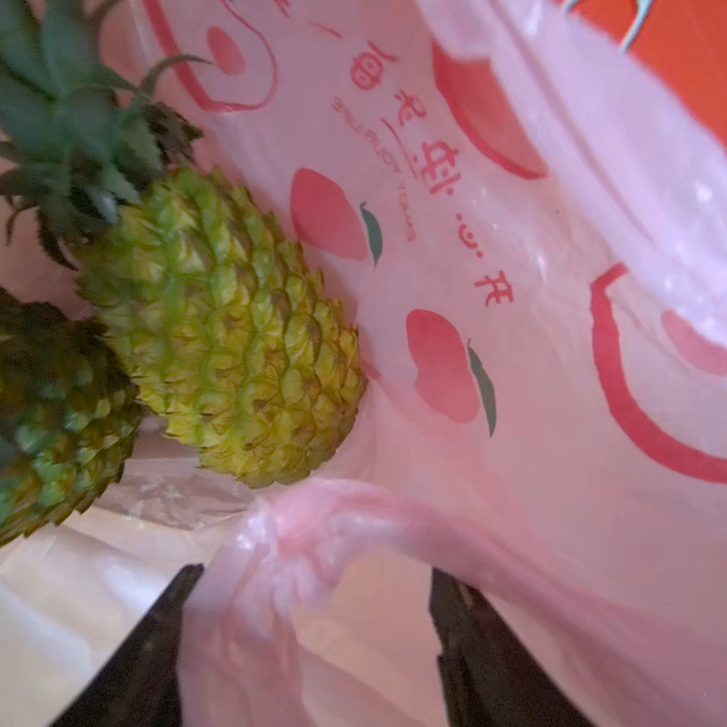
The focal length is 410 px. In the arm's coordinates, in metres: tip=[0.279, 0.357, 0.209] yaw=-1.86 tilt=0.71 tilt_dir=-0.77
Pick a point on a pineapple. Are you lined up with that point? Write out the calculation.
Pineapple: pixel (231, 339)
Where the gripper would land if lowered vertically: (317, 579)
Offset right in the image ≈ -0.013 m
Offset up in the image ≈ 0.066 m
Image right, in the arm's axes = (cos(yaw), sin(yaw)) = (cos(-1.86), sin(-1.86)) = (-0.285, -0.958)
Image up, in the arm's axes = (-sin(yaw), cos(yaw)) = (0.958, -0.285)
Move = offset right × image right + offset up × image up = -0.013 × (-0.285, -0.958) + 0.066 × (0.958, -0.285) = (0.067, -0.006) m
Goal = tip + move = (0.279, 0.357) + (0.067, -0.006) = (0.346, 0.351) m
Length of the move = √(0.067² + (-0.006)²) = 0.067 m
Lined up (within 0.02 m)? 0.067 ≥ 0.02, so no
